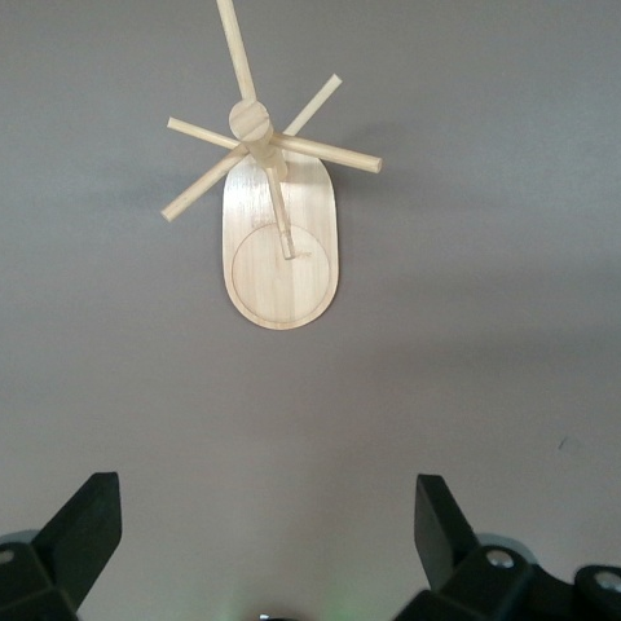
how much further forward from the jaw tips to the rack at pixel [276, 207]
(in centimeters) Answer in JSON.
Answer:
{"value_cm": 28.4}
